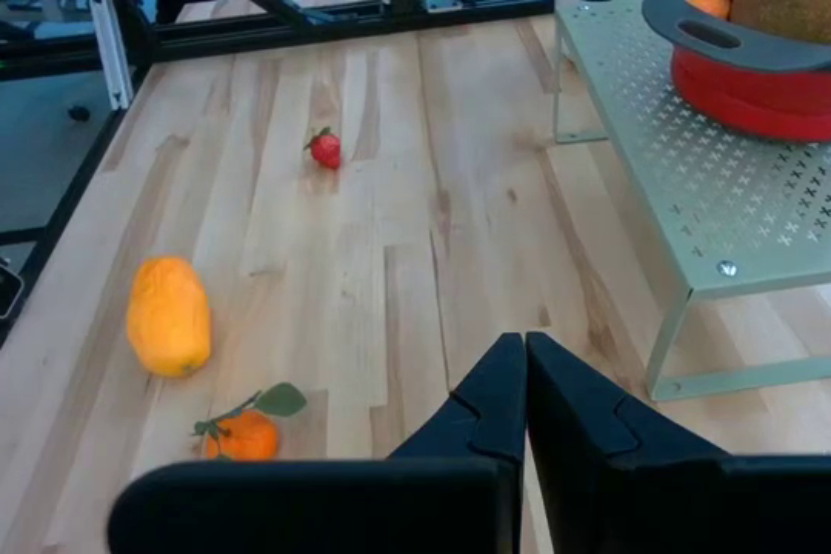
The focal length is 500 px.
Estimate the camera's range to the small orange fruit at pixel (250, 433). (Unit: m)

~0.325 m

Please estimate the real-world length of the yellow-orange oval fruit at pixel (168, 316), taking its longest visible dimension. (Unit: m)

~0.095 m

